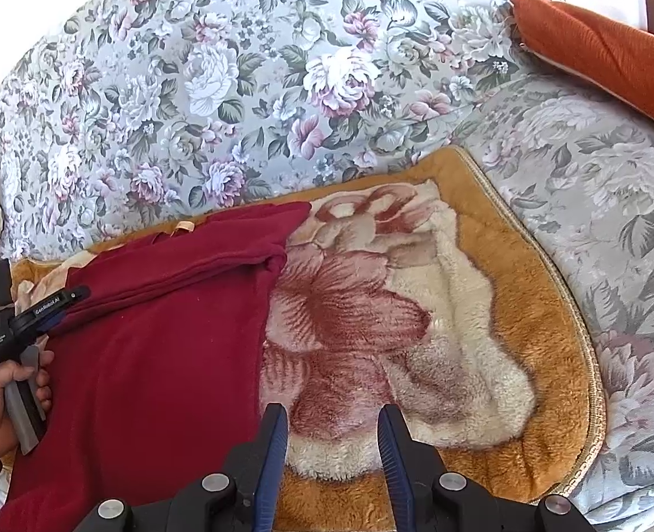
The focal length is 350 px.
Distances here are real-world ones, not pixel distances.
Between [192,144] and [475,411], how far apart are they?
57.3 centimetres

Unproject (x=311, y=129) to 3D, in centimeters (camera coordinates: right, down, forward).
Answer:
(-2.4, -21.8, 53.2)

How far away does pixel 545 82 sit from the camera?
39.8cm

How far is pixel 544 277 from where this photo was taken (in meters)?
0.24

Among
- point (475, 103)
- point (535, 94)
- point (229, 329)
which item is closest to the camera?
point (229, 329)

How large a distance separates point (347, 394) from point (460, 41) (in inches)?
21.69

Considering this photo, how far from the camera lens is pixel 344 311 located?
0.30 m

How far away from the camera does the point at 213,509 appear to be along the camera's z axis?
0.200 feet

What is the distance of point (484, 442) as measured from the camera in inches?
7.42

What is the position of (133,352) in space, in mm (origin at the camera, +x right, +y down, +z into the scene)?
(-194, 80, 308)

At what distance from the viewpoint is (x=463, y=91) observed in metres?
0.48

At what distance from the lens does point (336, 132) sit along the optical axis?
52.7 centimetres

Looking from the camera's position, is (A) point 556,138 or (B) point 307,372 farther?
(A) point 556,138

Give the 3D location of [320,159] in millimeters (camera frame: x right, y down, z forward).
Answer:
(-9, -171, 548)

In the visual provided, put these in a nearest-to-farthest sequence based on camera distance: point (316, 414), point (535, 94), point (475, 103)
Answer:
1. point (316, 414)
2. point (535, 94)
3. point (475, 103)

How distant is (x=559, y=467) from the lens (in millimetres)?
149

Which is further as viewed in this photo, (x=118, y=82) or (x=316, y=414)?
(x=118, y=82)

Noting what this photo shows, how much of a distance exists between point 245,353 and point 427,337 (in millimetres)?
149

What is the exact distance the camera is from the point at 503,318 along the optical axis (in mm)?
236

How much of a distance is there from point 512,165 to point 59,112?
842 millimetres

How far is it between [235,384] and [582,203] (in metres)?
0.34

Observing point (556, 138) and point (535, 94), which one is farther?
point (535, 94)

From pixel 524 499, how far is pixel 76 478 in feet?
1.14
